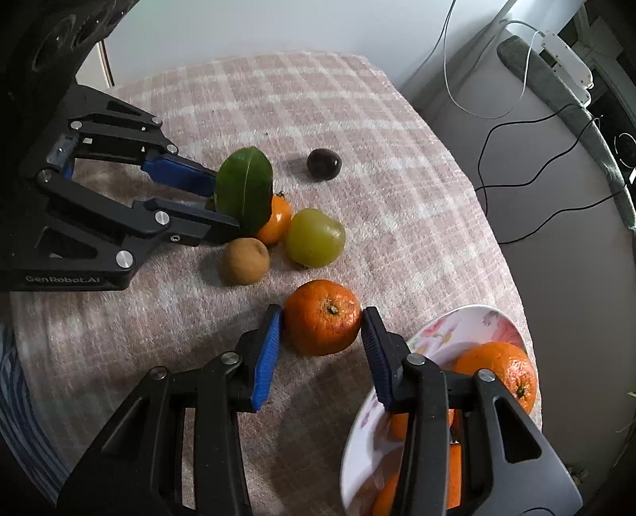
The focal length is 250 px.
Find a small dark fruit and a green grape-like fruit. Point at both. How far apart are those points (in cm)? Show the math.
Small dark fruit: pixel (323, 162), depth ≈ 15.9 cm
Green grape-like fruit: pixel (314, 242), depth ≈ 13.0 cm
Offset across the image ≈ 5.6 cm
Depth offset = 15.9 − 13.0 = 2.9 cm
Total distance = √(offset across the image² + depth offset²) = √(5.6² + 2.9²) = 6.3 cm
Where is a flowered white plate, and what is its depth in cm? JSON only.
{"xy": [372, 455], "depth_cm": 9.9}
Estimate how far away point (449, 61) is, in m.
0.34
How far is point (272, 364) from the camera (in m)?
0.09
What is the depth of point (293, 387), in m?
0.12
